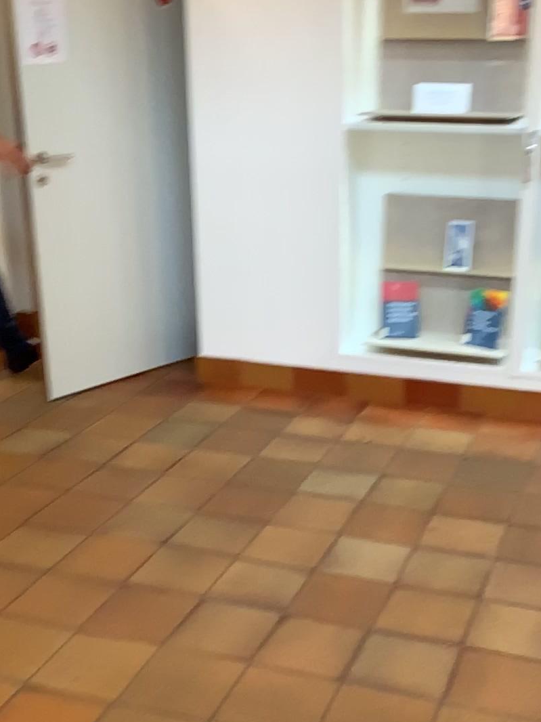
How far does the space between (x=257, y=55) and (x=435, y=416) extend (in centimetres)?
162

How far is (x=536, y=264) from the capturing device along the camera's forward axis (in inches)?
170

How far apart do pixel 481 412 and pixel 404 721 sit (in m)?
2.01

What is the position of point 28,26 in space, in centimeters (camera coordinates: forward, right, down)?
(424, -93, -129)

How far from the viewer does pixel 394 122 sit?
4401 mm

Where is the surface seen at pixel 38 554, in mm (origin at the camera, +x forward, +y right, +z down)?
(3265, -698, 583)

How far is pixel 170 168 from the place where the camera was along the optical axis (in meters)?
4.88

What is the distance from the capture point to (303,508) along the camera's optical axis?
3.54 metres

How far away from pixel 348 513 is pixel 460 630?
0.75 metres

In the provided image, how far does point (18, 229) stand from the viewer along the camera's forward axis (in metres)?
4.83

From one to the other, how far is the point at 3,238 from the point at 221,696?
112 inches

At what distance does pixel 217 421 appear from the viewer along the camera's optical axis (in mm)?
4276

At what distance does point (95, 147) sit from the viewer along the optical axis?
4.54 m

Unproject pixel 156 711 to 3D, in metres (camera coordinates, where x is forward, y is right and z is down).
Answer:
(2.52, -0.27, 0.82)

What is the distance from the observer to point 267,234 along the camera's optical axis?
4603 mm

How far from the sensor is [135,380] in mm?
4759
